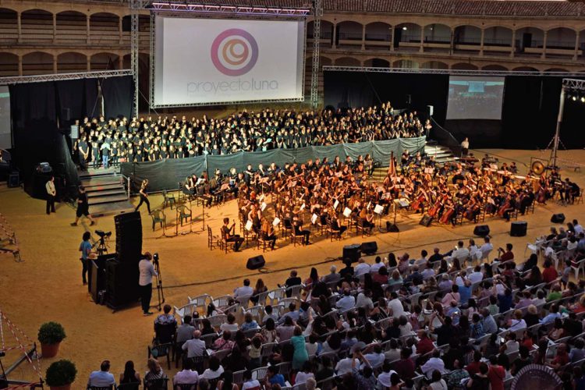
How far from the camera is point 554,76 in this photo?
4119 cm

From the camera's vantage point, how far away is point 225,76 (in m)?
34.9

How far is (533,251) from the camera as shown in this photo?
2231cm

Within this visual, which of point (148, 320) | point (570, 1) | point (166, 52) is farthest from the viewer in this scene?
point (570, 1)

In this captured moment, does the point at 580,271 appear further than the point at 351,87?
No

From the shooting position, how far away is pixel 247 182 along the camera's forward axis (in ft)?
93.9

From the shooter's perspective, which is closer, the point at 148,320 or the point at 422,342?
the point at 422,342

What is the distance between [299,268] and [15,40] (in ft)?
91.0

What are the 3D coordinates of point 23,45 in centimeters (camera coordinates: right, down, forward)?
(-1550, -862, 4066)

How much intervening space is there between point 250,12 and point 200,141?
782 cm

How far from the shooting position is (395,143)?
113 ft

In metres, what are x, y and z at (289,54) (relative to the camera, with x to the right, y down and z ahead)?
(-0.14, -7.41, 37.09)

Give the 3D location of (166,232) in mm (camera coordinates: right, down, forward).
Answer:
(-4433, 1304, 24797)

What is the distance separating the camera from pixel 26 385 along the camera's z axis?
12.7 metres

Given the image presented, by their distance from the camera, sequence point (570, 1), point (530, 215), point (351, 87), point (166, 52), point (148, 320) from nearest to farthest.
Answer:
point (148, 320) → point (530, 215) → point (166, 52) → point (351, 87) → point (570, 1)

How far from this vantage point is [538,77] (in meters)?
41.3

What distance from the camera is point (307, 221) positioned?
2609 cm

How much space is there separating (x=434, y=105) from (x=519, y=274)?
2513 cm

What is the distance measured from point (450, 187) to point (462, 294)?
15457mm

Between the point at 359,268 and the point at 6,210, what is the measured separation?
49.4 feet

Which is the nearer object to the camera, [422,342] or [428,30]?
[422,342]

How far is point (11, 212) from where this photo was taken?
26.1 metres

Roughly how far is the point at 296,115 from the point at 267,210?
1069cm
